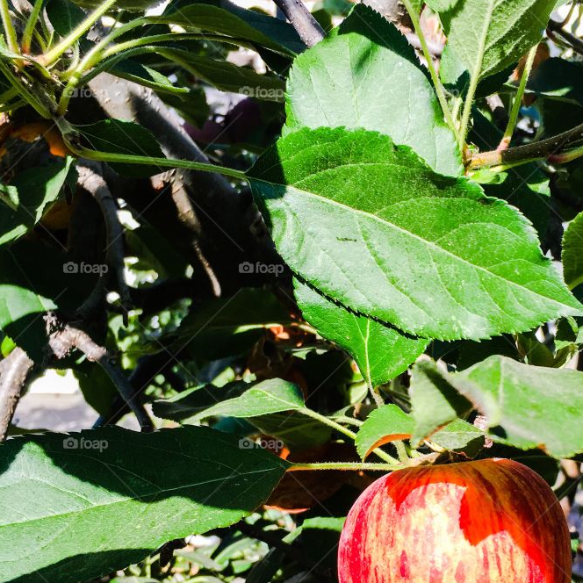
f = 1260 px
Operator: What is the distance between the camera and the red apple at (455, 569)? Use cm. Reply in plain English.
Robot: About 38.9 centimetres.
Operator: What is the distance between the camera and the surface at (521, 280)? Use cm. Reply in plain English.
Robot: About 33.5 centimetres.
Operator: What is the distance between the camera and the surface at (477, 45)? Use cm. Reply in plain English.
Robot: About 38.9 centimetres.
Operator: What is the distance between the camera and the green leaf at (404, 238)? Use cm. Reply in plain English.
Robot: About 34.7 centimetres.
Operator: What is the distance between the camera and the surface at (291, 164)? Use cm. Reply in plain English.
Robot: About 36.2 centimetres.
